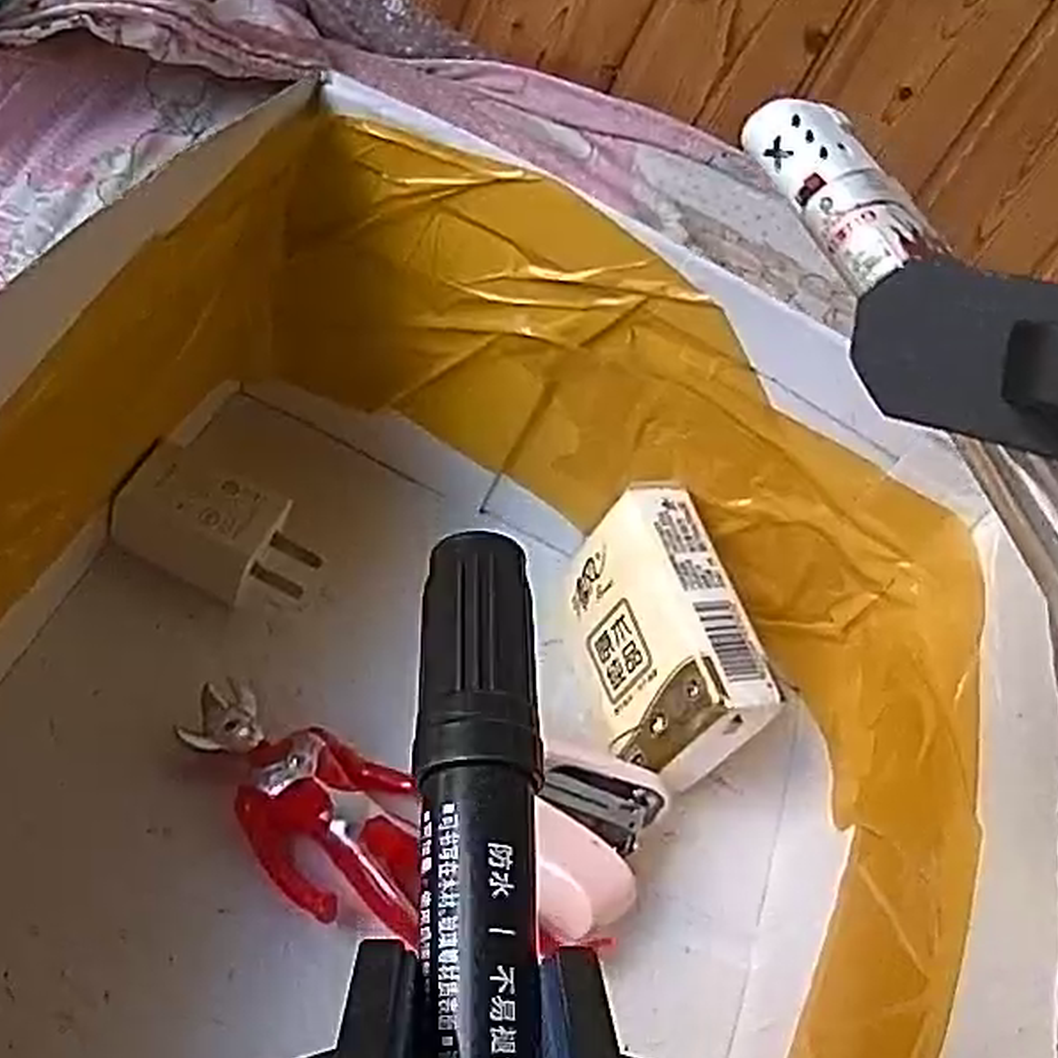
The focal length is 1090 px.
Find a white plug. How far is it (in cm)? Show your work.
Location: (192, 519)
Edges: (192, 587), (247, 477)
Size in the image = √((247 − 192)² + (587 − 477)²) = 123 px
Real size ≈ 3.5 cm
Distance from the camera = focal length × real size / size in the image = 1090 × 3.5 / 123 = 31.0 cm
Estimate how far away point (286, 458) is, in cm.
32.3
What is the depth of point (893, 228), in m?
0.118
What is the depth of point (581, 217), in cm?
26.1
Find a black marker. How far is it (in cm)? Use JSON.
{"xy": [478, 734], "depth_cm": 12.9}
